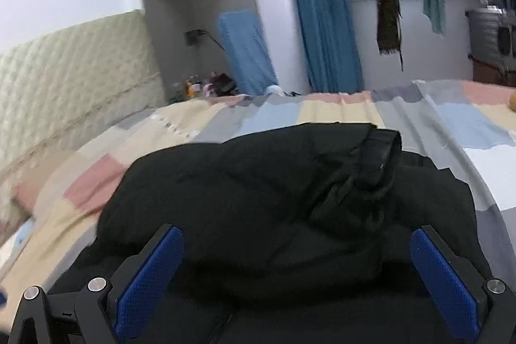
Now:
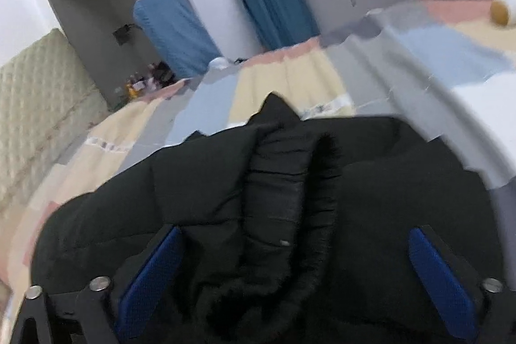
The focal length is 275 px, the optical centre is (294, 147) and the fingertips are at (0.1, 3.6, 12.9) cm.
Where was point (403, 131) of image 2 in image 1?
[426, 162]
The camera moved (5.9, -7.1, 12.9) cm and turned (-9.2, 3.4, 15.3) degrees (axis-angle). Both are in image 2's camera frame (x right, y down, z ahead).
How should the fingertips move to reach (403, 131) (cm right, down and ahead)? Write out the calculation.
Match in image 1: (426, 162)
Lens distortion: large, but it mostly cancels out here
Without the rotation = (426, 162) rotated by (9.2, -3.4, -15.3) degrees = (402, 85)
Disparity in y = 85 − 131 = -46 px
Pixels from centre = 85 − 147 = -62 px
Depth = (focal length × move down − pixels from centre × move ahead) / disparity = (275 × (-7.1) − (-62) × 12.9) / (-46) = (-1952.5 − (-799.8)) / (-46) = -1152.7 / (-46) = 25.1 cm
Right of the camera ≈ 10.6 cm
Down from the camera ≈ -1.6 cm
From the fingertips = (right, down, depth) − fingertips = (10.6, -1.6, 25.1) − (0.1, 3.6, 12.9) = (10.5, -5.2, 12.2) cm
If I closed now, would that point be between the fingertips? no
